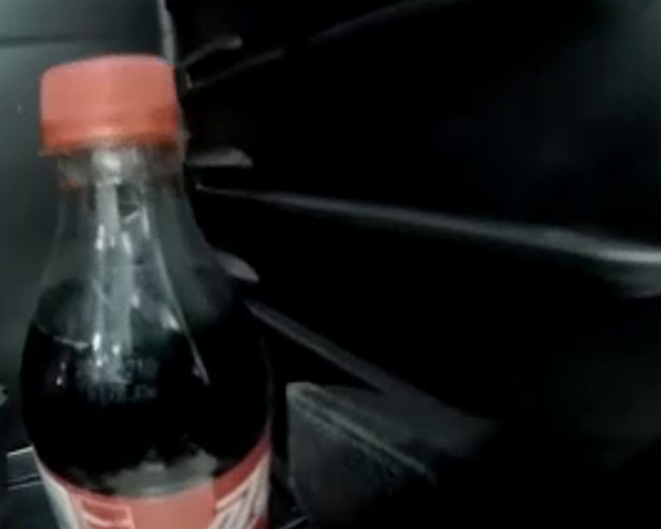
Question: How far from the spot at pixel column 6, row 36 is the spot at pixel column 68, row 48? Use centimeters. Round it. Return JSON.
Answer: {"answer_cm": 5}

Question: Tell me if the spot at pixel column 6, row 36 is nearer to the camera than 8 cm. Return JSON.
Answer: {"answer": false}

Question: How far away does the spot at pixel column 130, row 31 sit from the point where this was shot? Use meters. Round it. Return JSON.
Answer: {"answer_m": 0.21}

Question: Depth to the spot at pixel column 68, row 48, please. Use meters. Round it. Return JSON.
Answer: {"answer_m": 0.18}

